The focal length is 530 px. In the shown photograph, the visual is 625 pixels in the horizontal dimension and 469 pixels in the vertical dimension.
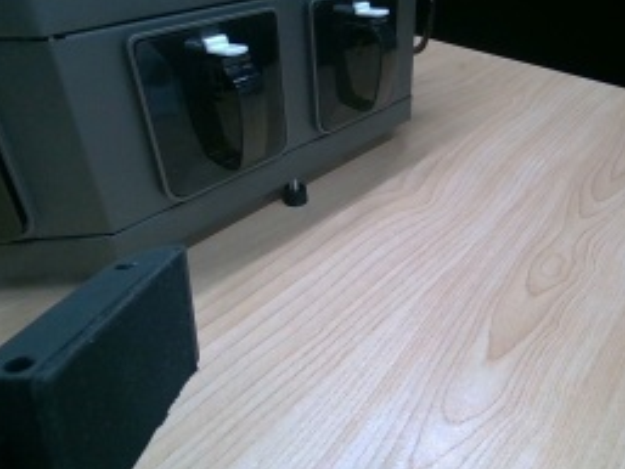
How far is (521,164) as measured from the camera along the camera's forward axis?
40.8 cm

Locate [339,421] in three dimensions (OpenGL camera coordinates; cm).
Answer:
(1.2, -7.8, -21.9)

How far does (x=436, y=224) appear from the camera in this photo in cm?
33.9

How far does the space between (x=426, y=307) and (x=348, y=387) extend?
67 millimetres

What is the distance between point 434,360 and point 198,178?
15.6 centimetres

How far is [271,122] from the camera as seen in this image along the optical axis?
31.6cm

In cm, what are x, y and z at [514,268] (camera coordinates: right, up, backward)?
(11.9, -2.0, -29.9)

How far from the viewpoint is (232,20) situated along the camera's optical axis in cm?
27.0

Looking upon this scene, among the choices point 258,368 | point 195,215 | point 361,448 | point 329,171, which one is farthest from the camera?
point 329,171

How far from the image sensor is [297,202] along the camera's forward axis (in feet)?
1.172

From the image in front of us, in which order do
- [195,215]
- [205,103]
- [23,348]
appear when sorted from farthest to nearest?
1. [195,215]
2. [205,103]
3. [23,348]

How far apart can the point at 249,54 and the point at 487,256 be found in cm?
17.8

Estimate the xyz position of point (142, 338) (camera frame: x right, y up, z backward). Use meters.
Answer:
(-0.024, -0.015, -0.078)

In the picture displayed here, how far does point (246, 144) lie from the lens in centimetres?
28.1

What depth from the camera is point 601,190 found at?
37.3 cm

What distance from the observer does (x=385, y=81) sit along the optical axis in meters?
0.372

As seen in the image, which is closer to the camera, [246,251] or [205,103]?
[205,103]

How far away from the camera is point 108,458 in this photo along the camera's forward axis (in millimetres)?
71

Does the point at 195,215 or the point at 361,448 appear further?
the point at 195,215

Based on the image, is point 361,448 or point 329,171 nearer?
point 361,448

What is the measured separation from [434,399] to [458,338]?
0.040 m

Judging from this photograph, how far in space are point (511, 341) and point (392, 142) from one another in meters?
0.232

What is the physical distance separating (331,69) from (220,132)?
0.099 meters
